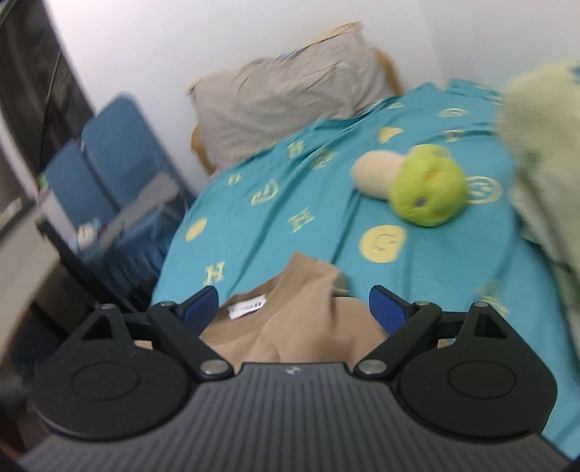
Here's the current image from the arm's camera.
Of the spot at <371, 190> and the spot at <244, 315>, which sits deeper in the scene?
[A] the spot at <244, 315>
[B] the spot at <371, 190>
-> B
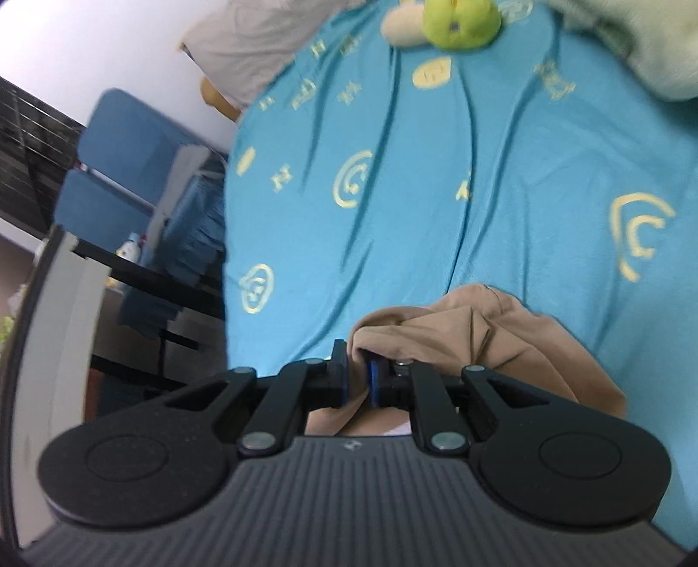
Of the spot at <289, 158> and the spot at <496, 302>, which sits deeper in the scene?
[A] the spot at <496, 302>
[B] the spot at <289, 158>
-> B
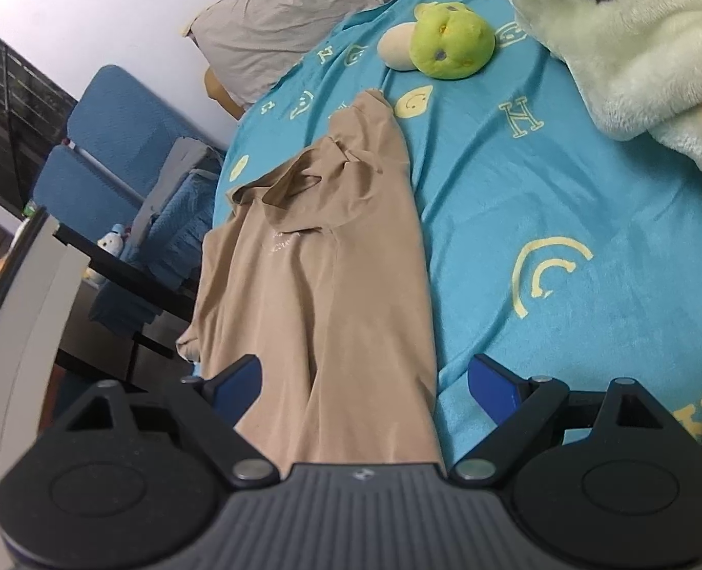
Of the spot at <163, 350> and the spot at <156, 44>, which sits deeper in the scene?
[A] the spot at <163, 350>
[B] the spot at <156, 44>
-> A
